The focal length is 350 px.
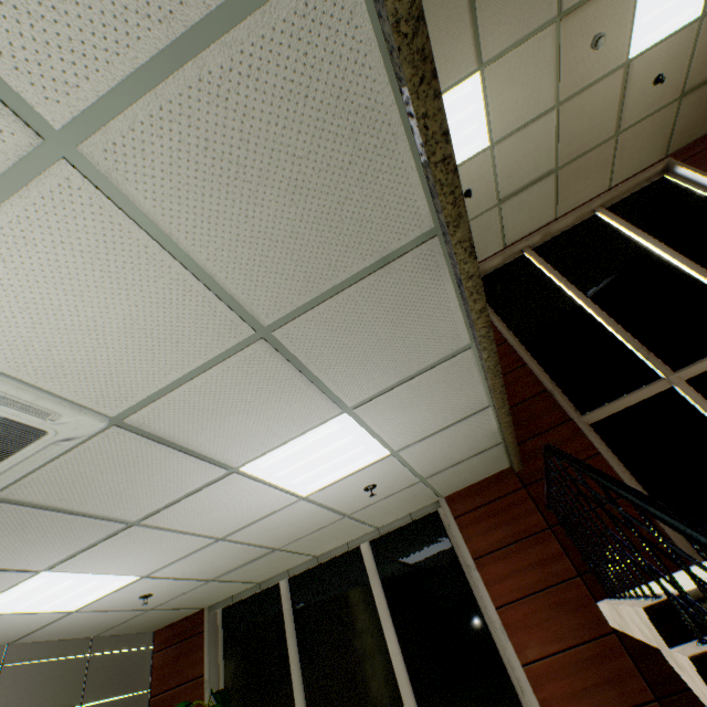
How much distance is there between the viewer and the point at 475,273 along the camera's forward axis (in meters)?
1.80

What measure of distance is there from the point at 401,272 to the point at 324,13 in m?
1.00

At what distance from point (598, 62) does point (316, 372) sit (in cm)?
587

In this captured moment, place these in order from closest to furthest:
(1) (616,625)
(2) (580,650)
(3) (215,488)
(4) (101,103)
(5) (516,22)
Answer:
(4) (101,103) < (3) (215,488) < (1) (616,625) < (2) (580,650) < (5) (516,22)

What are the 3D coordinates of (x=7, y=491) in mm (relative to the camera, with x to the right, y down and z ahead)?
(-2074, 824, 2117)

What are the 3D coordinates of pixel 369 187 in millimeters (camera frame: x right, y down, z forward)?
(64, -665, 1413)

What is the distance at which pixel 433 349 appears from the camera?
231 cm

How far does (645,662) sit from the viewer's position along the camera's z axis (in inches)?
130

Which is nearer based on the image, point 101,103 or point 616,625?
point 101,103

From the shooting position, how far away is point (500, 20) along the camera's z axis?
13.3 ft

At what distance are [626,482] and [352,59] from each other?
491 cm

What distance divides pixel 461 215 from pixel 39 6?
1.42 meters

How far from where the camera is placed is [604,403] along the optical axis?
4.73 meters

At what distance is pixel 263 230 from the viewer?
4.65 ft

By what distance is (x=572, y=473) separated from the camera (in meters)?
4.32

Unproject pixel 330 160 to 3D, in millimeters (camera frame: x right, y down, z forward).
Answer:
(-83, -709, 1300)

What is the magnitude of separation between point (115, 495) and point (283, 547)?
2481 mm

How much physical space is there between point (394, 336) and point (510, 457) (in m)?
2.90

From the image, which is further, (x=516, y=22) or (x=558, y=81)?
(x=558, y=81)

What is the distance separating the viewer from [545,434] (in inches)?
184

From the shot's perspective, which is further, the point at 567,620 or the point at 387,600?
the point at 387,600

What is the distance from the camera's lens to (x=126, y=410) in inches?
76.2

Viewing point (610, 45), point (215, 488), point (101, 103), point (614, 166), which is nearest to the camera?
point (101, 103)
